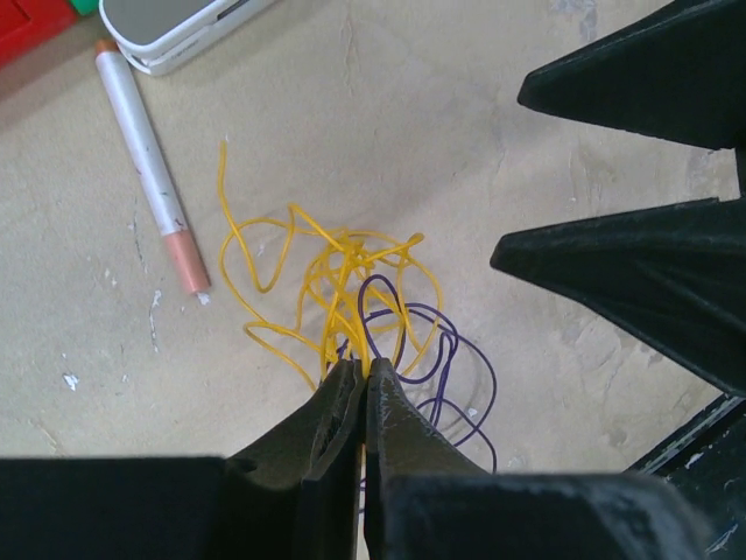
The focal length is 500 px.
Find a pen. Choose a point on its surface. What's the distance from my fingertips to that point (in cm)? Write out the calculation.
Where the fingertips would meet: pixel (366, 369), depth ≈ 14.8 cm
Pen: pixel (112, 64), depth ≈ 22.7 cm
Forward = object depth − fingertip depth = 22.7 − 14.8 = 7.9 cm
Right of the fingertips ≈ -12.1 cm
Down from the fingertips ≈ -12.5 cm
Straight-line distance = √(forward² + right² + down²) = √(7.9² + (-12.1)² + (-12.5)²) = 19.1 cm
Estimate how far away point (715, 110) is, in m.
0.161
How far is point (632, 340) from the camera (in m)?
0.329
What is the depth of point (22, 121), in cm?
22.8
